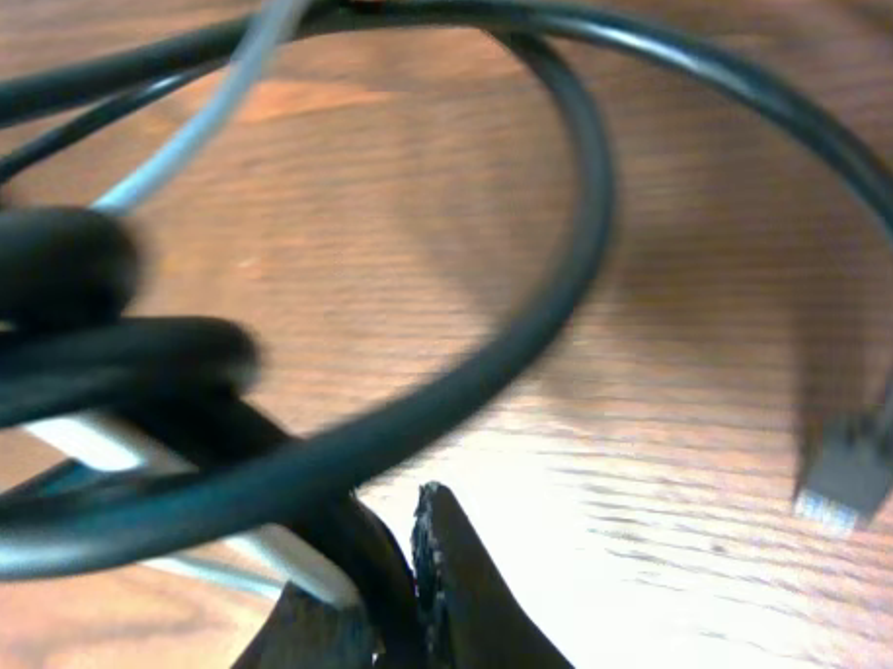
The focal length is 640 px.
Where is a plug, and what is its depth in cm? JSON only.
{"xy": [860, 463], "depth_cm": 14.3}
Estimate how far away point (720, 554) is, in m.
0.154
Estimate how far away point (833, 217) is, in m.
0.147
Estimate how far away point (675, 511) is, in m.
0.159
